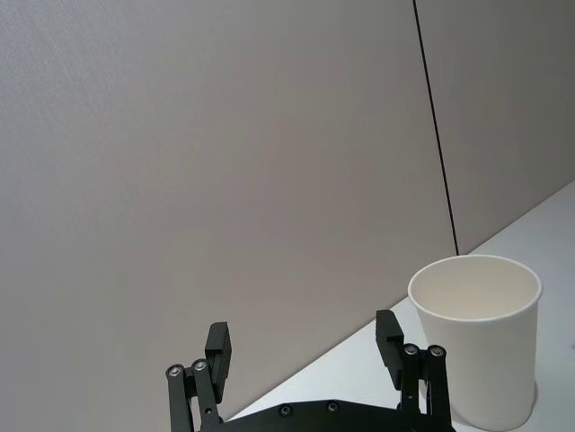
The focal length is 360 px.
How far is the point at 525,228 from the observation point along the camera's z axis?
1.776ft

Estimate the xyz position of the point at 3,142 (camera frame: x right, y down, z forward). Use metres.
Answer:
(-0.203, -0.048, 0.248)

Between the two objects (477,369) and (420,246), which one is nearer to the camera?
(477,369)

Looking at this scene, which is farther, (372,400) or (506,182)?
(506,182)

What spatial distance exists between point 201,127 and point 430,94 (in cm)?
29.6

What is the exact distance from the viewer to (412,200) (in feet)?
1.480

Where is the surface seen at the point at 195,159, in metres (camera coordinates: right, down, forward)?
(-0.084, -0.045, 0.316)

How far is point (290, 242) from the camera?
37.4 centimetres

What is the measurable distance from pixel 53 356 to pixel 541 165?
0.703 meters

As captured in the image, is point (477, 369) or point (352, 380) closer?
point (477, 369)

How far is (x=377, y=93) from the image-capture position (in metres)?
0.404

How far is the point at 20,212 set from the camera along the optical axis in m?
0.258

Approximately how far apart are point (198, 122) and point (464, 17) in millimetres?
378

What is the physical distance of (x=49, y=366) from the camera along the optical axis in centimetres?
27.8

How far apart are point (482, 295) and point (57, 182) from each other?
0.354m

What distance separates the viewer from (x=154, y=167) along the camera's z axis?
30.0 cm

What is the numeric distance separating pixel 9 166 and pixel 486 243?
22.72 inches

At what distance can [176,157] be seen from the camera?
30.8 cm

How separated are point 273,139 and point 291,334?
21.0 cm

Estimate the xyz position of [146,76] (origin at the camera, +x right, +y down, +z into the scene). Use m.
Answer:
(-0.117, -0.110, 0.288)

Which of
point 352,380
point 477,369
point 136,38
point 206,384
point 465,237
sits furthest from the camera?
point 465,237

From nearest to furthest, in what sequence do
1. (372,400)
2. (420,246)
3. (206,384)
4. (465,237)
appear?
(206,384) → (372,400) → (420,246) → (465,237)

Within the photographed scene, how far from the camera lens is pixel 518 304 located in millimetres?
264
